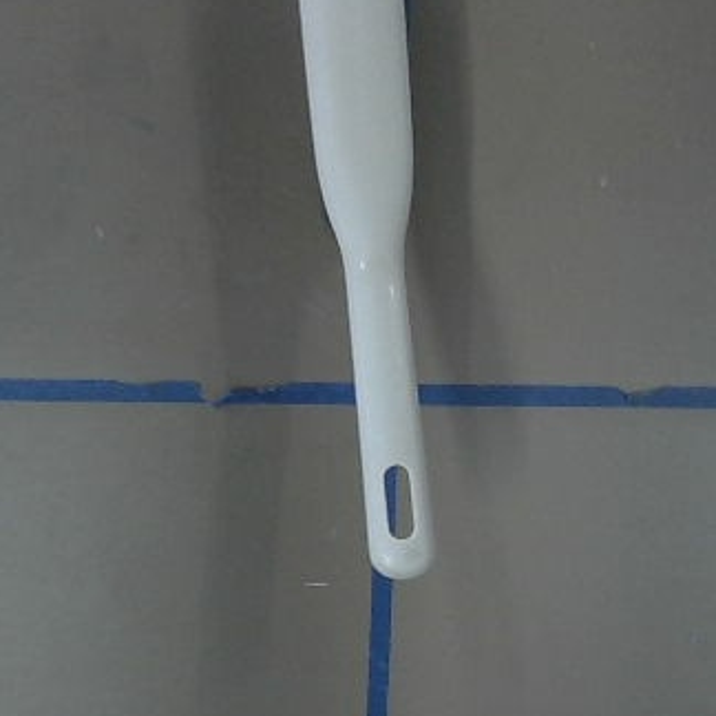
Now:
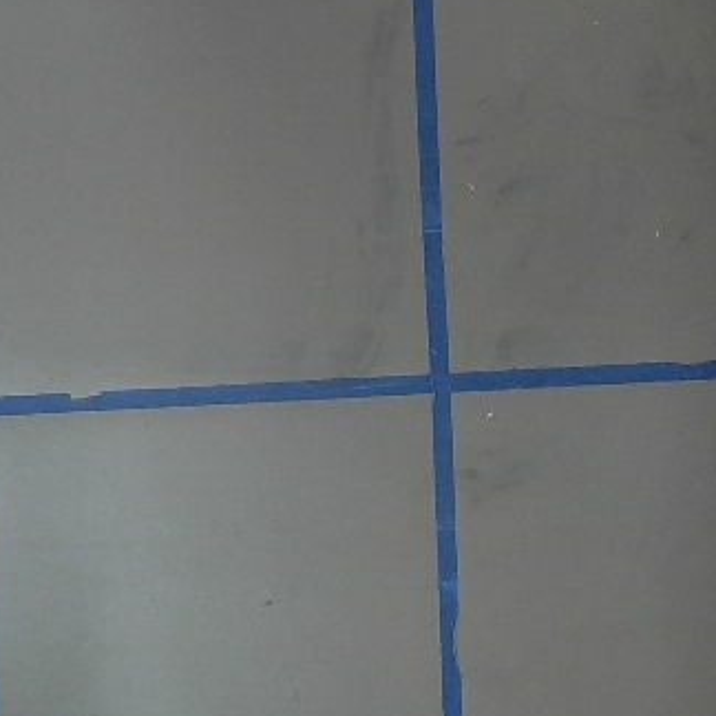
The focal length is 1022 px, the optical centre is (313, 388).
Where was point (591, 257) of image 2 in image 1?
[23, 254]
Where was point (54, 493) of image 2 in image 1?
out of view
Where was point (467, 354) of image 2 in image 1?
out of view
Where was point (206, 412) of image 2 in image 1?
out of view
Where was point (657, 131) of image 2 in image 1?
[101, 113]
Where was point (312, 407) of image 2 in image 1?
out of view
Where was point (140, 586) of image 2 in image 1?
out of view
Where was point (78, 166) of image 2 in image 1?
out of view
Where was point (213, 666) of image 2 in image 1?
out of view
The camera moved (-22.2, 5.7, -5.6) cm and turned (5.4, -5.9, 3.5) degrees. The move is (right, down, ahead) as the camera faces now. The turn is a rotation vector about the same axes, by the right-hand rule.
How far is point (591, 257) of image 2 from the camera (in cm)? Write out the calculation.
In image 1: (23, 254)
Lens distortion: small
With the camera's turn undone = (23, 254) rotated by (-5.4, 5.9, -3.5) degrees = (131, 367)
Shift in x = 131 - 591 = -460 px
Pixels from centre = 131 - 313 = -182 px
Depth = (focal length · move right - pixels from centre · move ahead) / shift = (1022 · (-22.2) - (-182) · (-5.6)) / (-460) = (-22688.4 - 1019.2) / (-460) = -23707.6 / (-460) = 51.5 cm
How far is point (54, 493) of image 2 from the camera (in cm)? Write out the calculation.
In image 1: out of view, so can't triangulate
Depth ≈ 53.4 cm
